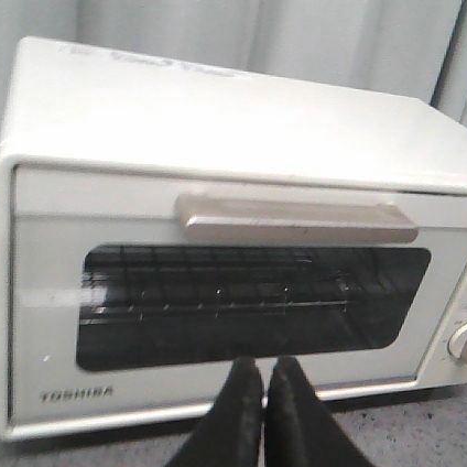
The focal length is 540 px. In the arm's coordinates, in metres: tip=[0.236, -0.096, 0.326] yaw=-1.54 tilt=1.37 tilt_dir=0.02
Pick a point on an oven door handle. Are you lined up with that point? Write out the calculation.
Oven door handle: at (294, 217)
Going straight down, the gripper lands: below the picture
Offset right in the picture ~ 0.020 m
Offset up in the picture ~ 0.160 m
Picture right, in the arm's axes = (cos(yaw), sin(yaw)) = (cos(-1.54), sin(-1.54)) = (0.031, -1.000)
Picture up, in the arm's axes = (-sin(yaw), cos(yaw)) = (1.000, 0.031)
Move = offset right * picture right + offset up * picture up = 0.020 * (0.031, -1.000) + 0.160 * (1.000, 0.031) = (0.161, -0.015) m
Goal = tip + move = (0.236, -0.096) + (0.161, -0.015) = (0.397, -0.111) m
Distance to move = sqrt(0.161**2 + (-0.015)**2) = 0.162 m
Lined up (within 0.02 m)? 0.162 >= 0.02, so no
